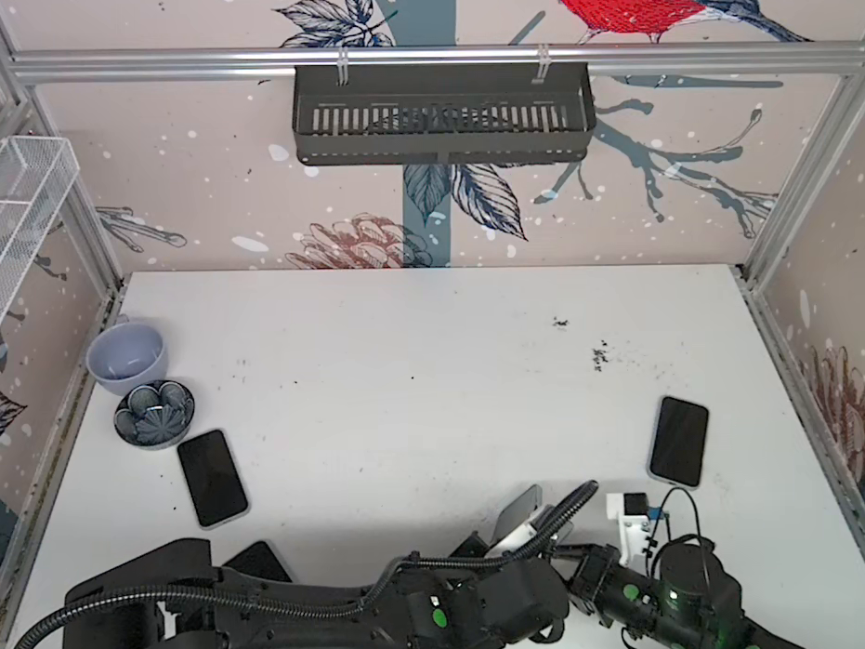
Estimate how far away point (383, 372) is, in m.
1.111
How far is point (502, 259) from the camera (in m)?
1.279
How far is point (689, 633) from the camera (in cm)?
67.2
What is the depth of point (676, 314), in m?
1.204
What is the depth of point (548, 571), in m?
0.621
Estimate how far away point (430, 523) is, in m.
0.928
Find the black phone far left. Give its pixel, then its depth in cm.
(218, 494), 95.8 cm
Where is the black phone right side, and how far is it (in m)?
(689, 420), 1.052 m
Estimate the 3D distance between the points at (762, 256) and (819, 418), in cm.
31.3
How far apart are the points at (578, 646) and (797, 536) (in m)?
0.354
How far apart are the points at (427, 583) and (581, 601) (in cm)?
22.1
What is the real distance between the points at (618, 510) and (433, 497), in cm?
27.3
